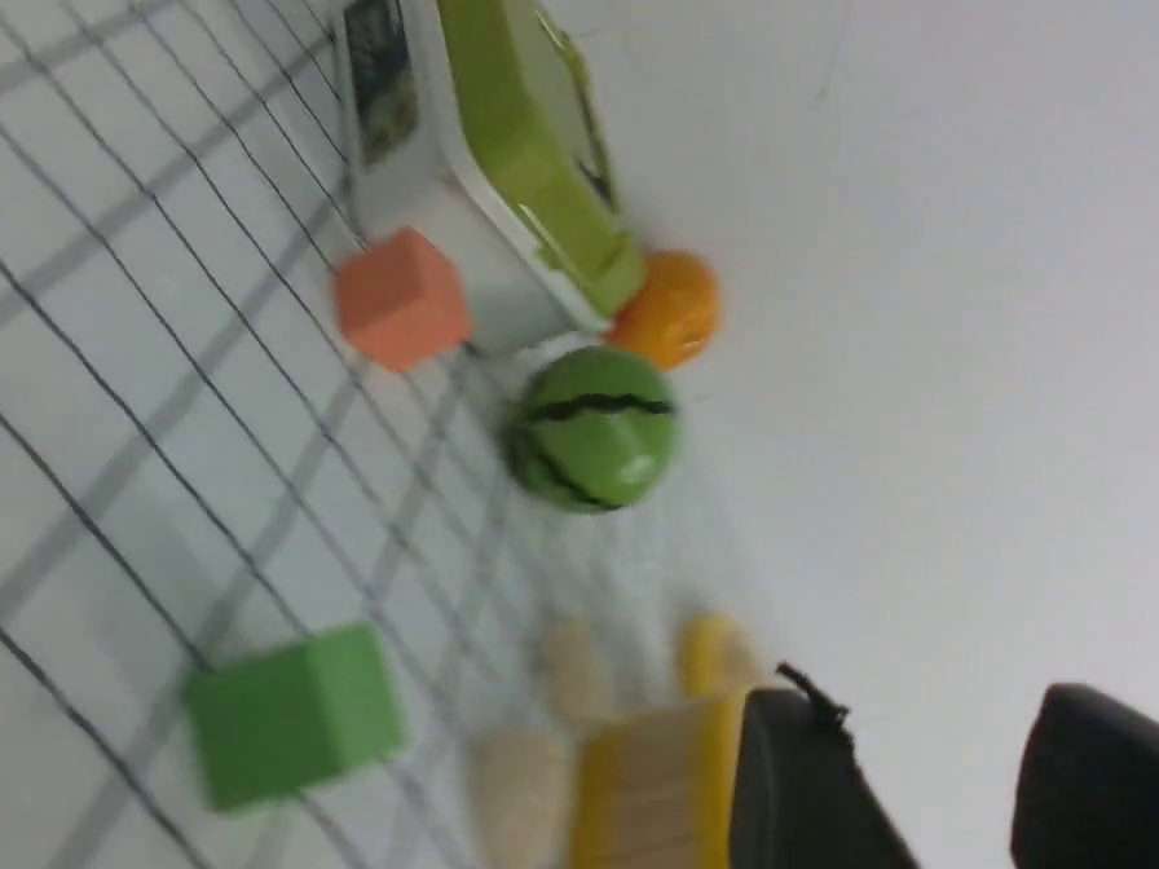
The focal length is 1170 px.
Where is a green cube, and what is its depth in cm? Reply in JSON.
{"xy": [295, 719], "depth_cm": 27.0}
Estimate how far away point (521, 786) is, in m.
0.405
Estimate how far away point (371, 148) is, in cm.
49.7
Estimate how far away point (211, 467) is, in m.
0.329
